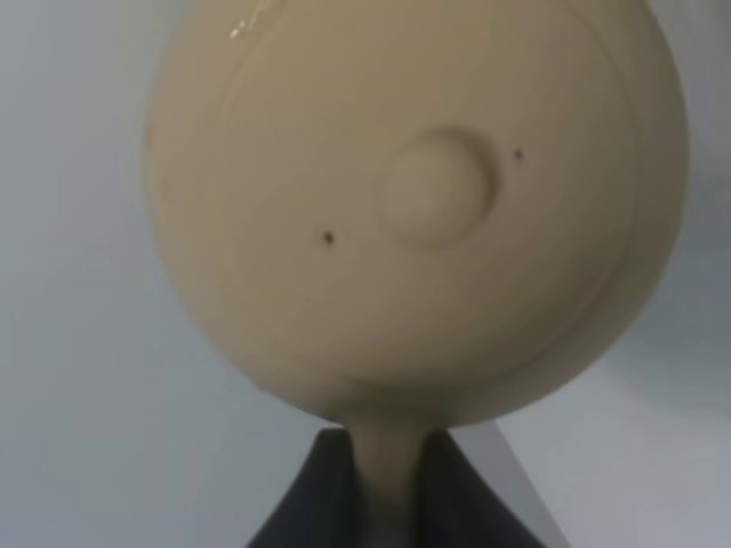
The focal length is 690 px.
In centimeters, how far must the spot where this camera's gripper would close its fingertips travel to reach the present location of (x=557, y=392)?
12.7

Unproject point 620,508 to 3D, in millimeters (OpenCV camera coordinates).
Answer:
(86, 79, 240)

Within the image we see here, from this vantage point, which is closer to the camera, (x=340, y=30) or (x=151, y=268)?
(x=340, y=30)

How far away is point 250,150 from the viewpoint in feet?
0.32

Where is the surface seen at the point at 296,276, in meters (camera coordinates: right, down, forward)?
(-0.011, 0.000, 0.101)

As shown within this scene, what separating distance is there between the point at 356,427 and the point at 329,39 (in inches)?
2.25

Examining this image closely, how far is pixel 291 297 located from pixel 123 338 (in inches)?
7.88

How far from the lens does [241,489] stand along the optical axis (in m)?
0.29

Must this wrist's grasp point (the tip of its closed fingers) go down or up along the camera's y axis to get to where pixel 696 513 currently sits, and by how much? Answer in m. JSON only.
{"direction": "down", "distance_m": 0.041}

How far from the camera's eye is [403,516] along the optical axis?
10.3 centimetres

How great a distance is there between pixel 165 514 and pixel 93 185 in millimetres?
136

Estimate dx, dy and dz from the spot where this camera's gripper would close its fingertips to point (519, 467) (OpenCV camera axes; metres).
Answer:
(0.056, 0.046, 0.157)

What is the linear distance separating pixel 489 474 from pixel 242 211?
0.770 feet

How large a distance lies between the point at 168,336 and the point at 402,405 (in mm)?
196

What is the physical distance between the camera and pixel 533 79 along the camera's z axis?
0.309 ft

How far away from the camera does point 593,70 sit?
0.315 ft

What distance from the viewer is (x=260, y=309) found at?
0.10 metres

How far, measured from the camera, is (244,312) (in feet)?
0.34

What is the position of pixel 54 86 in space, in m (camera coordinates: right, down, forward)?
(-0.117, -0.071, 0.258)

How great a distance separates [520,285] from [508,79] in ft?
0.10

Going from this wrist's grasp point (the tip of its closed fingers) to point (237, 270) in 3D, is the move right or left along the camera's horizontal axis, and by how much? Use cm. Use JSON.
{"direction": "left", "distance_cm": 2.3}

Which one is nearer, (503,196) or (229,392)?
(503,196)

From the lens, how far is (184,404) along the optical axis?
0.937ft

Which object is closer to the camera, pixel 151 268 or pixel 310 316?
pixel 310 316

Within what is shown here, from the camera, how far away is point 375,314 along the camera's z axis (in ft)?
0.33
